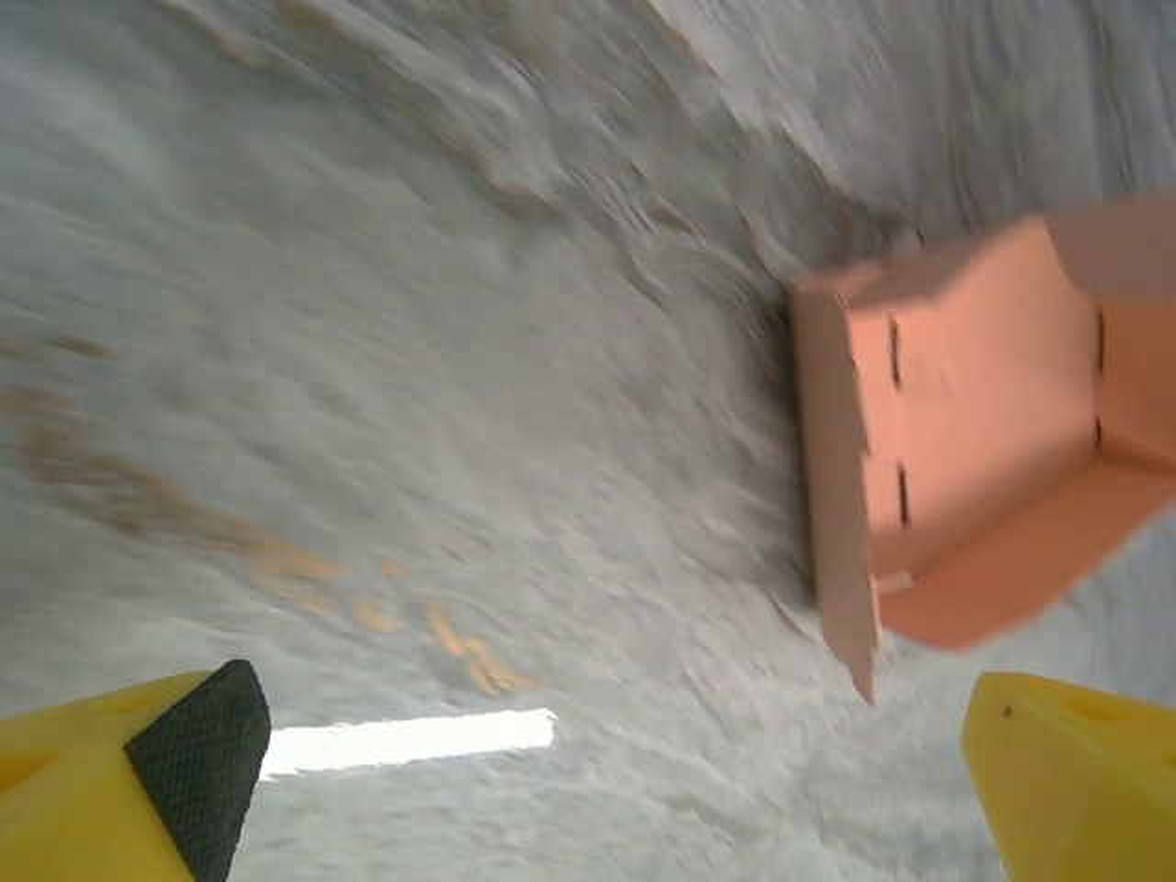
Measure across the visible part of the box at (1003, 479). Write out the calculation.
Actual size ≈ 10.5 cm
Opposite edges: (981, 237), (1017, 625)
Apparent size = √((1017 - 981)² + (625 - 237)²) = 390 px
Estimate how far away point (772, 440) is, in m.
0.192
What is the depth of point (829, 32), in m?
0.186
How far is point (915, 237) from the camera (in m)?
0.218
